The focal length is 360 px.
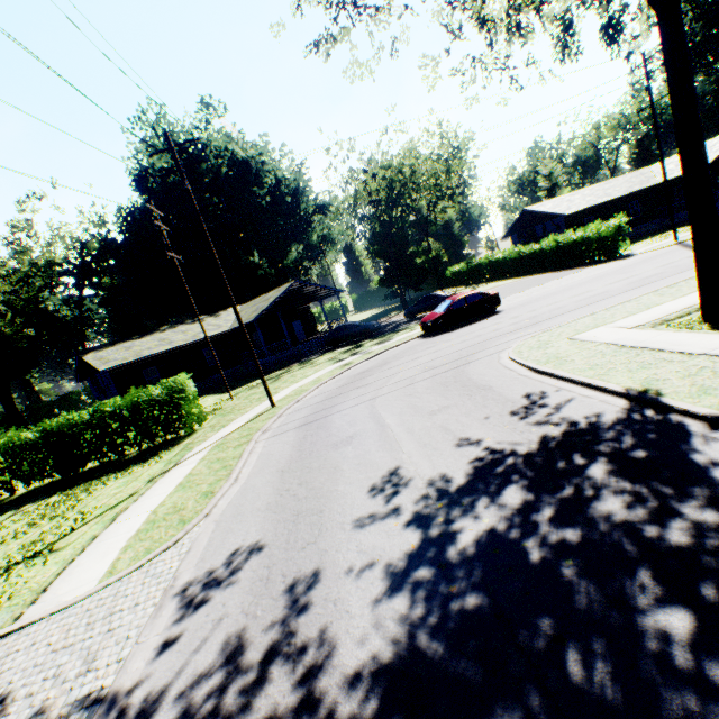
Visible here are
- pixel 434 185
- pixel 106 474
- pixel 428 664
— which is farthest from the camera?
pixel 434 185

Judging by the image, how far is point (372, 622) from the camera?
411 centimetres

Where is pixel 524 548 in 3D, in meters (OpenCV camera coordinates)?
(2.02, 2.32, 4.41)

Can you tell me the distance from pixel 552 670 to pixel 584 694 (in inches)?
10.6

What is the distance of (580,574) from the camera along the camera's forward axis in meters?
3.85

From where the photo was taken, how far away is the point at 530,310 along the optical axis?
18.5 m

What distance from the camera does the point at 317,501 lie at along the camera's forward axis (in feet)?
23.4

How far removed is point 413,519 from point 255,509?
3.74m

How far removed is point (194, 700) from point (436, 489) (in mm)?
4139

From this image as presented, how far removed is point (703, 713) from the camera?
2549 mm

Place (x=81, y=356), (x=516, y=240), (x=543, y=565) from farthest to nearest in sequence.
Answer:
1. (x=516, y=240)
2. (x=81, y=356)
3. (x=543, y=565)

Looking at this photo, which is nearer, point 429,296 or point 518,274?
point 429,296

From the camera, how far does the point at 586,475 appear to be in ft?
17.4

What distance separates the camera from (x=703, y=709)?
2.57 meters

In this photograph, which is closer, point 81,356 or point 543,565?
point 543,565

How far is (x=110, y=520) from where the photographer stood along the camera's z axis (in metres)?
9.53

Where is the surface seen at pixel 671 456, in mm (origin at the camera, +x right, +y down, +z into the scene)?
(4441, 1384, 5121)

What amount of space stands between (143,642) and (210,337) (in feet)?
97.4

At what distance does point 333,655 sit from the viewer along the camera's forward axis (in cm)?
388

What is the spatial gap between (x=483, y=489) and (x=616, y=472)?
1862mm

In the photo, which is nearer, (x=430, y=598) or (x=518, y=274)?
(x=430, y=598)

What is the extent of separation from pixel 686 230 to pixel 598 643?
3703 cm

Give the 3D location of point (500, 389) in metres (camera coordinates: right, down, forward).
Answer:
(3.79, 0.80, 9.66)
